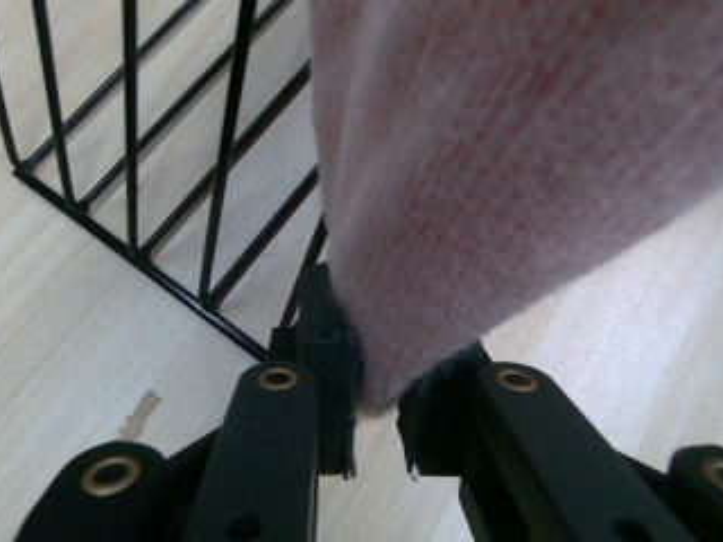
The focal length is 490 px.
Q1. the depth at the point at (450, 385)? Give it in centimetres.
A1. About 7.9 centimetres.

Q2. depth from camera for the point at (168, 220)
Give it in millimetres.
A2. About 180 millimetres.

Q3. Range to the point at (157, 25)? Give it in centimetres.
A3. About 21.2 centimetres.

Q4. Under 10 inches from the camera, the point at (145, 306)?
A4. Yes.

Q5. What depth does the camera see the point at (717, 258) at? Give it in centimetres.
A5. About 19.4 centimetres.

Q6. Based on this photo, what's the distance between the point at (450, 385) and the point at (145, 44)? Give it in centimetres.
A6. About 20.2 centimetres.

